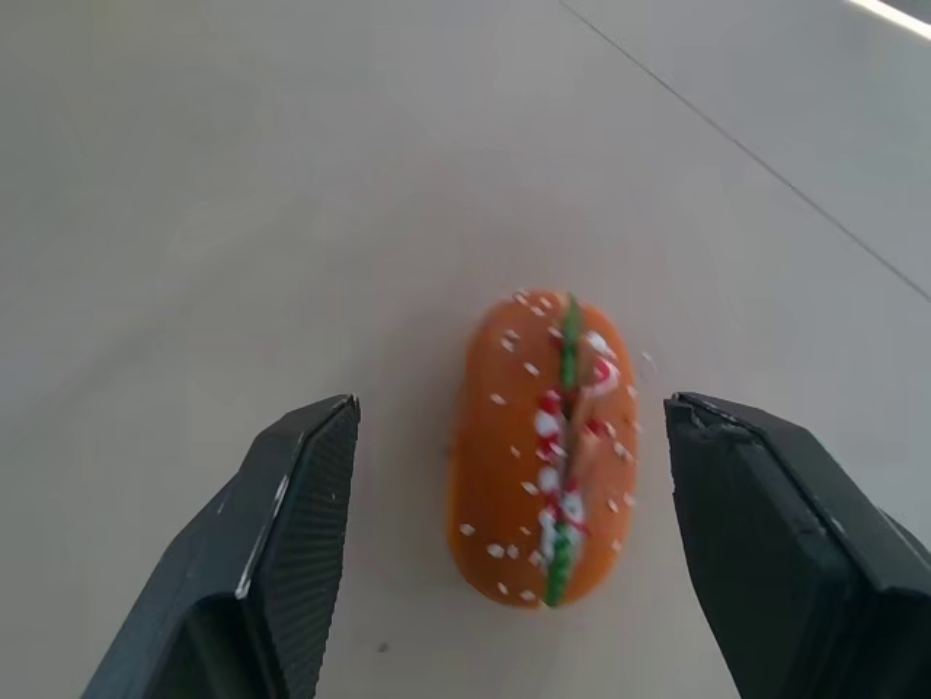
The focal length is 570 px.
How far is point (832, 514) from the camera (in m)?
0.06
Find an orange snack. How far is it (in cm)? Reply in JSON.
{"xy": [534, 466], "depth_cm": 13.0}
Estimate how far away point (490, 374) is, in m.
0.14
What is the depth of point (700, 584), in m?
0.08
